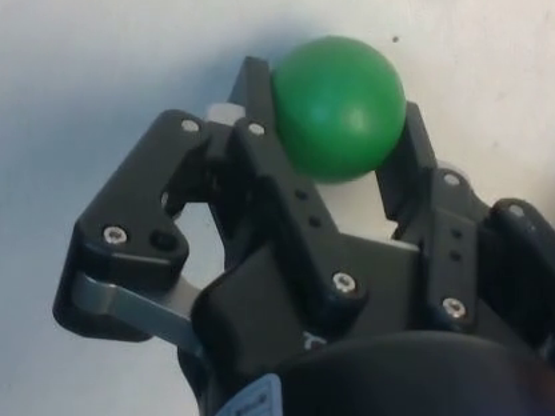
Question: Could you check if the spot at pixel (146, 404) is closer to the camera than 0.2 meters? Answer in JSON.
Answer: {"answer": false}

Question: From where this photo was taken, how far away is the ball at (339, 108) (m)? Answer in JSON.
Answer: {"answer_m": 0.218}

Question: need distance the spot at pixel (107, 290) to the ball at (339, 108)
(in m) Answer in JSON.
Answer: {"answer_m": 0.094}

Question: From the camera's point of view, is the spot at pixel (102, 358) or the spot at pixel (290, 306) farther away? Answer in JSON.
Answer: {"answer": "spot at pixel (102, 358)"}

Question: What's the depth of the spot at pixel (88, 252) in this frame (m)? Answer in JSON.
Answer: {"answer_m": 0.148}

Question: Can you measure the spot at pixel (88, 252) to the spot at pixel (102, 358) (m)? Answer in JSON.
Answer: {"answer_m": 0.212}

